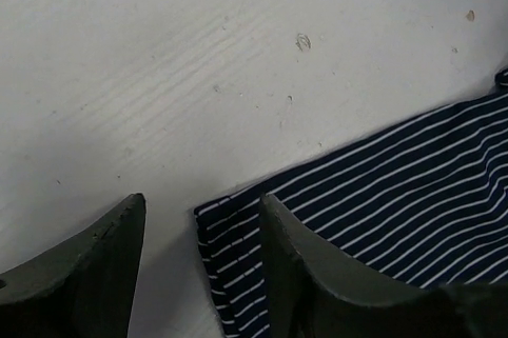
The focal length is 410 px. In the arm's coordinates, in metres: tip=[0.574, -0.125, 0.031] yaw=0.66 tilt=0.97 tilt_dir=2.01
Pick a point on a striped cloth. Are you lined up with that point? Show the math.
Striped cloth: pixel (443, 198)
Going straight down, the gripper lands at: (194, 198)
Gap right in the image ≈ 0.123 m
Gap up in the image ≈ -0.003 m
Image right, in the arm's axes = (cos(yaw), sin(yaw)) = (cos(0.66), sin(0.66)) = (0.790, 0.613)
Image up, in the arm's axes = (-sin(yaw), cos(yaw)) = (-0.613, 0.790)
Move = gap right × image right + gap up × image up = 0.123 × (0.790, 0.613) + (-0.003) × (-0.613, 0.790) = (0.099, 0.073) m
New position = tip + move = (0.574, -0.125) + (0.099, 0.073) = (0.673, -0.052) m
Length of the move = √(0.099² + 0.073²) = 0.123 m
Lined up (within 0.02 m)? 0.123 ≥ 0.02, so no
